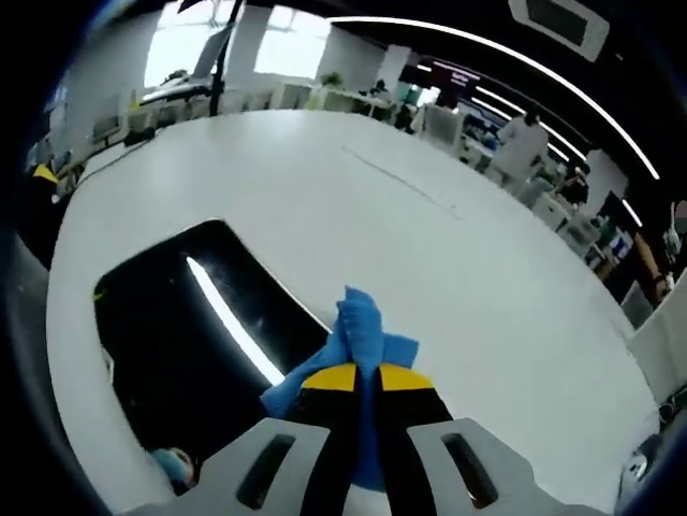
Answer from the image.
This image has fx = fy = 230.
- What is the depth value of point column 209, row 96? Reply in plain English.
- Along the camera's viewing axis, point column 209, row 96 is 57.9 centimeters out.
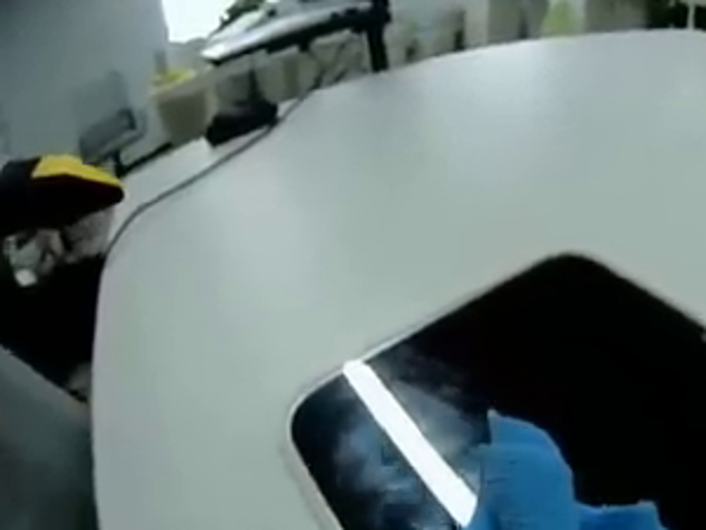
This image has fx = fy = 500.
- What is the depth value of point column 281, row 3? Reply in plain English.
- Along the camera's viewing axis, point column 281, row 3 is 264.2 centimeters out.
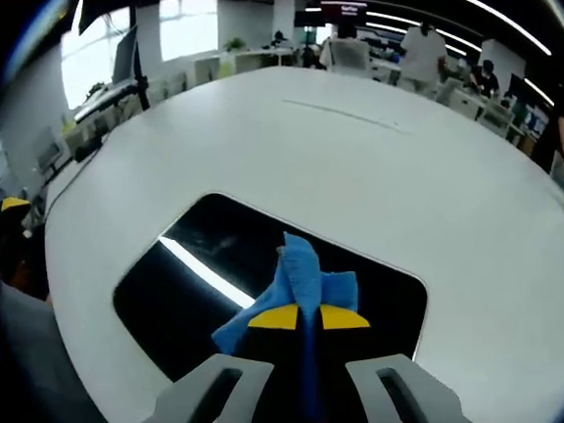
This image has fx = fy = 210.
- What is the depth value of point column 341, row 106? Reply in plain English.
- Along the camera's viewing axis, point column 341, row 106 is 42.2 centimeters out.
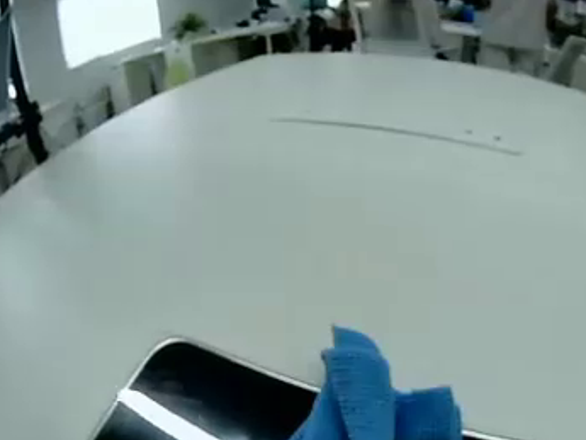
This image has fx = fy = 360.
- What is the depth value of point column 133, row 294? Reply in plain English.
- Along the camera's viewing axis, point column 133, row 294 is 21.8 centimeters out.
